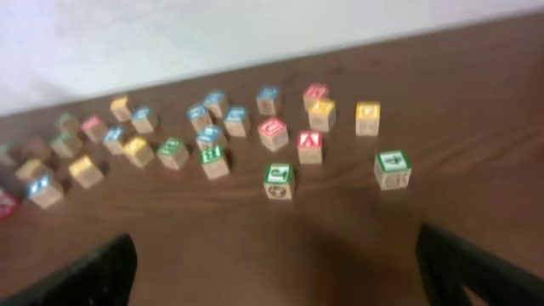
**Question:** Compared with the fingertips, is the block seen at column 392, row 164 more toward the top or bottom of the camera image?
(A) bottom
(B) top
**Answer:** B

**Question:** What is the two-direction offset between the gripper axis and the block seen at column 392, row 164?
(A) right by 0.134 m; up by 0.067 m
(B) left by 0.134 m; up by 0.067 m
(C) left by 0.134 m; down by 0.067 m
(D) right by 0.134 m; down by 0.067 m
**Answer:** D

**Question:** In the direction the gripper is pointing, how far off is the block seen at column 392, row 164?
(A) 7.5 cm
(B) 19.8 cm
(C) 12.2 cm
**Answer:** B

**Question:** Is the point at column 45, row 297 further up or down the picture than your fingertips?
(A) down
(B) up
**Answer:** A

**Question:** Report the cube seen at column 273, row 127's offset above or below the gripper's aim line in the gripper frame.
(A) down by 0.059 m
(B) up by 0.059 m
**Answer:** A

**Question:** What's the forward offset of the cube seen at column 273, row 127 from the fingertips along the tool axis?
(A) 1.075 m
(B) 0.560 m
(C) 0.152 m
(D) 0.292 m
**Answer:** D

